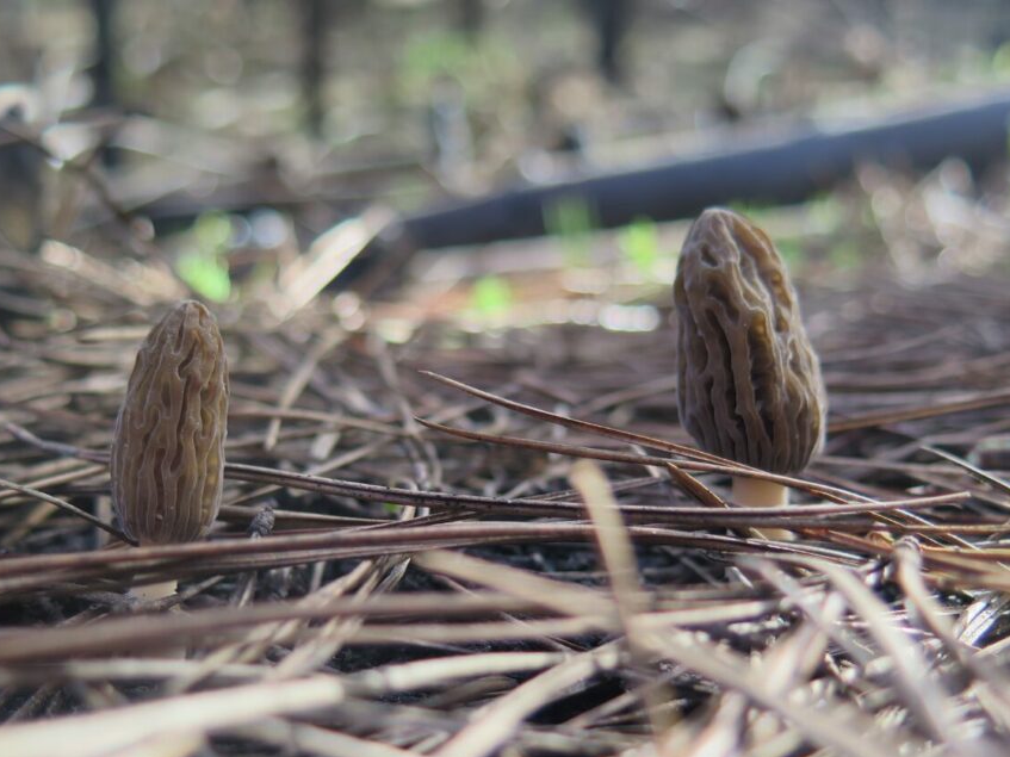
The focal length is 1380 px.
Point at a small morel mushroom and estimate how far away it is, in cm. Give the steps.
Location: (744, 357)
Edges: (714, 208), (781, 537)
Apparent size = sqrt((781 - 714)**2 + (537 - 208)**2) = 336 px
Real size ~ 5.3 cm
Distance from the camera = focal length * real size / apparent size = 1380 * 5.3 / 336 = 21.8 cm
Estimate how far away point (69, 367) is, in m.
0.268
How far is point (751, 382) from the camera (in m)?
0.217
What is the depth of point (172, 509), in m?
0.203
